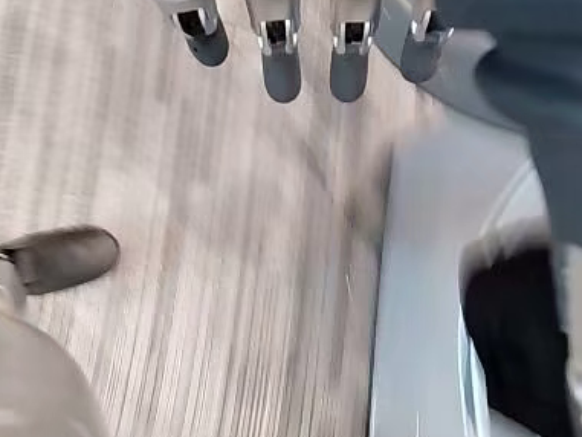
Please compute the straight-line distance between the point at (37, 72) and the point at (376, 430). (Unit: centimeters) Around 58 centimetres
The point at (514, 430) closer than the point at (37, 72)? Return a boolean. True
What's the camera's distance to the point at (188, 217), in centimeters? Around 59 centimetres
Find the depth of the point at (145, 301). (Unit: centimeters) Around 57 centimetres
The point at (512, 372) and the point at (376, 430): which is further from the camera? The point at (376, 430)
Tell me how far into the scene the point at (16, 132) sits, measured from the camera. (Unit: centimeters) Around 52 centimetres
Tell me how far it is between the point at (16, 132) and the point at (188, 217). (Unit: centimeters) Around 20 centimetres
